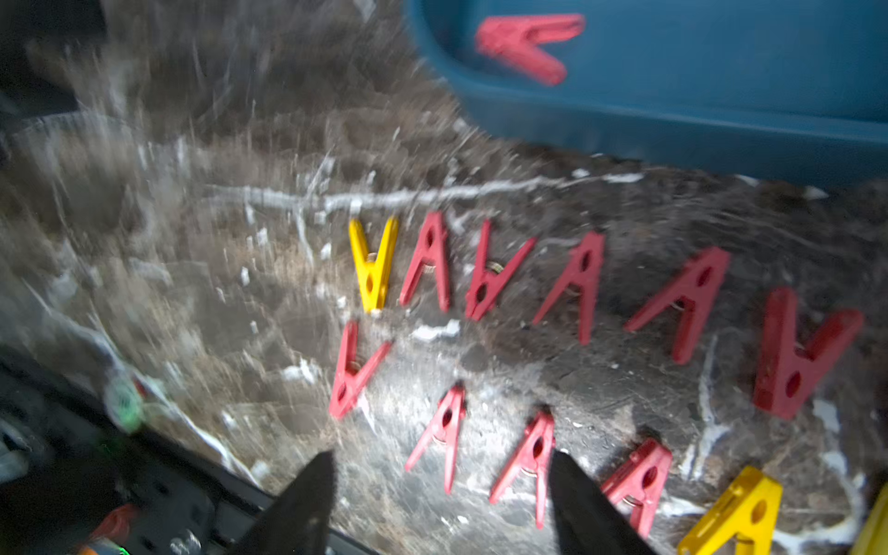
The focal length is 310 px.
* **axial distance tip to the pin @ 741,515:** 1in
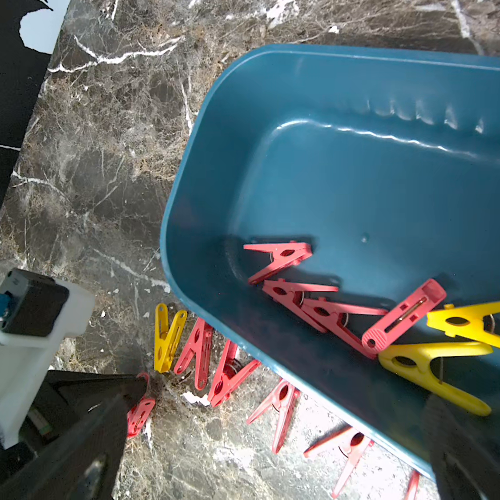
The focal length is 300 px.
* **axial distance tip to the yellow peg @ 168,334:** 6in
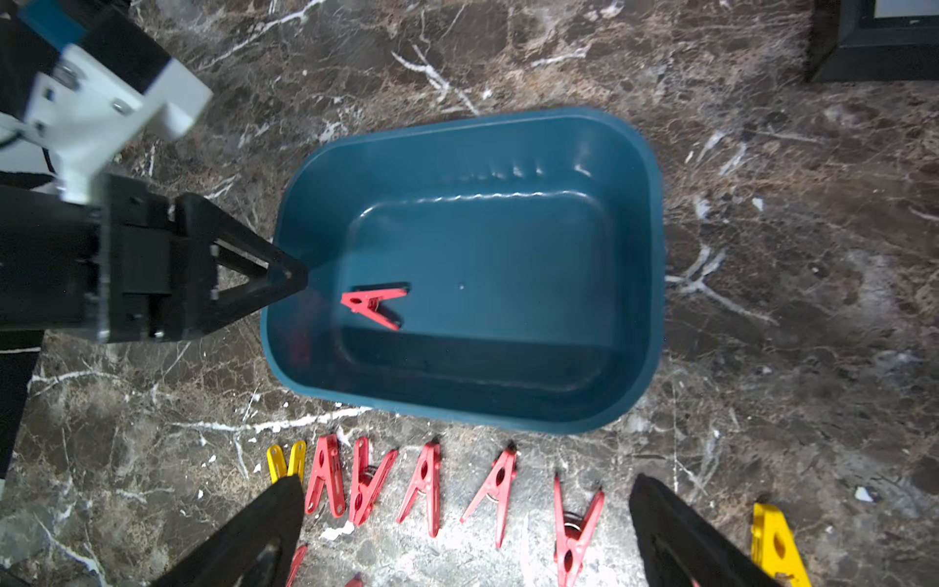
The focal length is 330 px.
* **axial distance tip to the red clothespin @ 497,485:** 3in
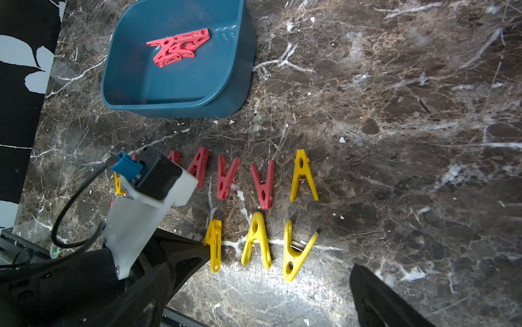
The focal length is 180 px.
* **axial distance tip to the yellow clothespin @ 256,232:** 4in
